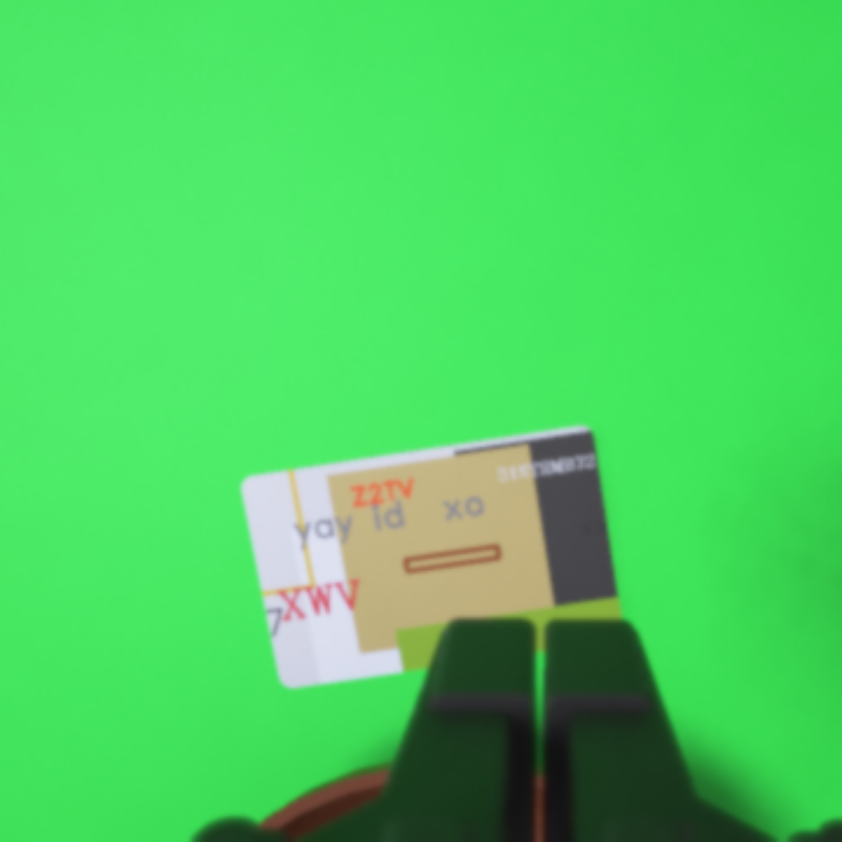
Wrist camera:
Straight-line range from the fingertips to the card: 13.0 centimetres.
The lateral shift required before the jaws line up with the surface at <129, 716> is 10.3 centimetres left.
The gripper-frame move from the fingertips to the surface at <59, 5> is 10.9 centimetres left, 10.1 centimetres up and 13.5 centimetres forward.
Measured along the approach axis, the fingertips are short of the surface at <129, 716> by 12.3 centimetres.
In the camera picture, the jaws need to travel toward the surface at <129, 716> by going down.
